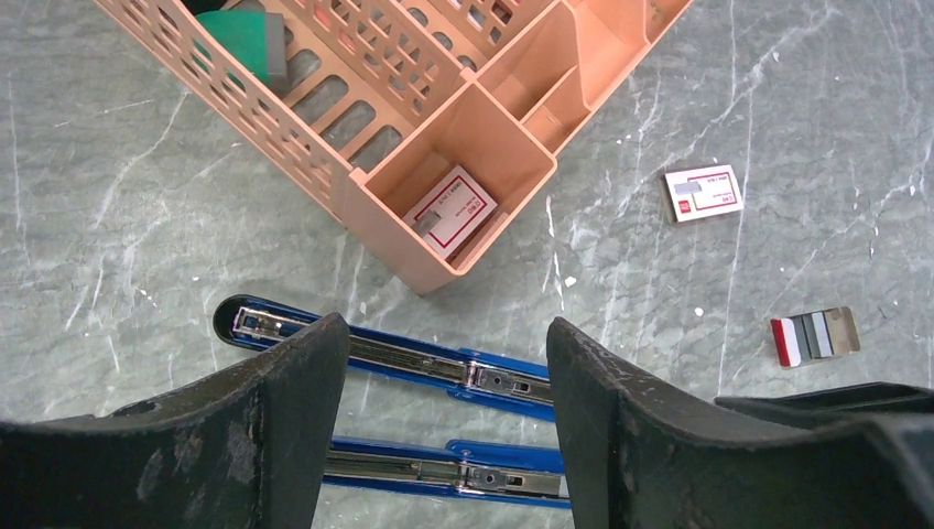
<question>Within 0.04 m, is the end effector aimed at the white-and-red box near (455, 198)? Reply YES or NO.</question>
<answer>NO</answer>
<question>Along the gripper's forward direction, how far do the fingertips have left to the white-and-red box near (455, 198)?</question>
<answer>about 14.6 cm</answer>
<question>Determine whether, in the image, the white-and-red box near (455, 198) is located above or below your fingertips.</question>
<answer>above</answer>
